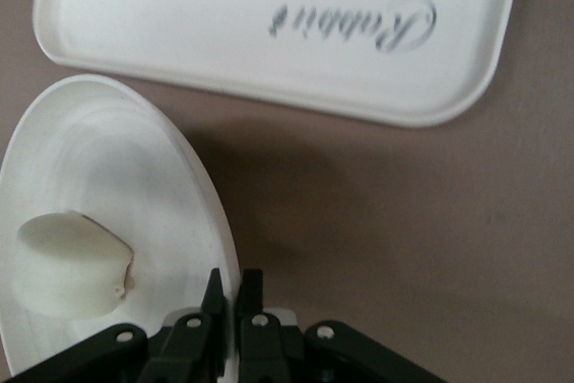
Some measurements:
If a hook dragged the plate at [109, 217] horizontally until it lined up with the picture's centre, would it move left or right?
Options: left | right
right
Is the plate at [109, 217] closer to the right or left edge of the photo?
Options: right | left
left
